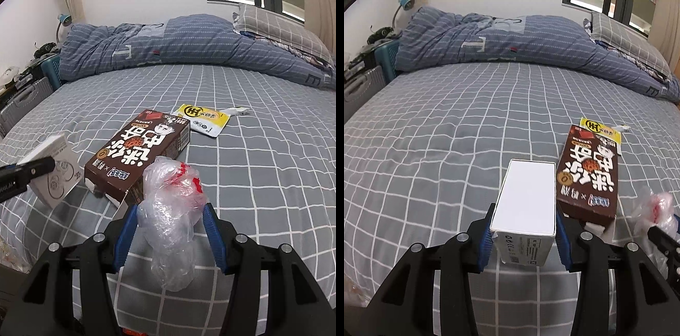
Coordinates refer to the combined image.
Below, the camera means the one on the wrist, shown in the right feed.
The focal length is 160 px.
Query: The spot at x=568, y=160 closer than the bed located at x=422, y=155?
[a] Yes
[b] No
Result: a
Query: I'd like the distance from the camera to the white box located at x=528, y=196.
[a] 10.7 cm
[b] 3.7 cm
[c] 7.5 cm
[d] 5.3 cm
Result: a
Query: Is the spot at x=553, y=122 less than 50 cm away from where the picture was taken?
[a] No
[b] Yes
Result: b
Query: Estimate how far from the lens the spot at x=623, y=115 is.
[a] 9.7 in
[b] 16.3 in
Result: b
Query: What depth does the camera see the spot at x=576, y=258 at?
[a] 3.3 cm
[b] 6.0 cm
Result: b
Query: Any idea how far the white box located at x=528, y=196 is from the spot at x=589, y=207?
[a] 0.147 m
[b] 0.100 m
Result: b
